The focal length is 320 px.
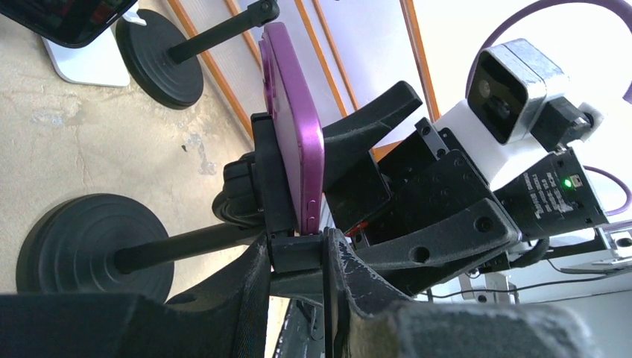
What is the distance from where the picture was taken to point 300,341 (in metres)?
0.483

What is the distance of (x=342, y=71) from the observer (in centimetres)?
58.4

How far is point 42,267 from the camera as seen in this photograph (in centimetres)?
19.7

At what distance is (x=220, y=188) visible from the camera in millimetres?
409

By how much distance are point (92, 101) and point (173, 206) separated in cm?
11.9

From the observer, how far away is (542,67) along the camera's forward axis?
151 mm

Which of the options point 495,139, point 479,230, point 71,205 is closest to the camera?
point 479,230

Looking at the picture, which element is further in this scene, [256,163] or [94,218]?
[94,218]

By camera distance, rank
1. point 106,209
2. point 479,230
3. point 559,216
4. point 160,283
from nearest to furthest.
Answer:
point 479,230 < point 559,216 < point 106,209 < point 160,283

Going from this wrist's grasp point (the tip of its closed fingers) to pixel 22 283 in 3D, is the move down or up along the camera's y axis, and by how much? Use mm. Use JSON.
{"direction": "down", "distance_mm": 37}

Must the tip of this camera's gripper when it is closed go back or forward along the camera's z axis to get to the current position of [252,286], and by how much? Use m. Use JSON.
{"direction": "back", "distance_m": 0.061}

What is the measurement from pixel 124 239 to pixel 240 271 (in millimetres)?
209

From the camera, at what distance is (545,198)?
8.06 inches

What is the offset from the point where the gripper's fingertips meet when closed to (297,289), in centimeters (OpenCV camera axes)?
(-0.4, 2.7, 0.9)

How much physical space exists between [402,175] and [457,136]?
42 mm

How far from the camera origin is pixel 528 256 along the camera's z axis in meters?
0.288

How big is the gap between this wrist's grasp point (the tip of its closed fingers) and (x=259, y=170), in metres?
0.037

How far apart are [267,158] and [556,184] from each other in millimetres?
183

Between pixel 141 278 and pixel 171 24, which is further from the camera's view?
pixel 171 24

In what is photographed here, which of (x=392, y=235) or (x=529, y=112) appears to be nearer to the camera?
(x=529, y=112)

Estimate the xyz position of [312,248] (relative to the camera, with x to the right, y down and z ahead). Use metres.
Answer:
(-0.003, 0.027, 0.131)

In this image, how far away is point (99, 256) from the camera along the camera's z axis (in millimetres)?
232

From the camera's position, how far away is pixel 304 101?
10.4cm

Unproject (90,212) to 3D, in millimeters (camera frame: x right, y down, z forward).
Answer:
(-170, 22, 234)

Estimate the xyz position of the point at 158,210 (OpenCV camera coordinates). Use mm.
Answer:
(-157, 28, 308)

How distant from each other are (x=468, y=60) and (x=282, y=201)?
656mm

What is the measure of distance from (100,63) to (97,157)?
0.088 metres
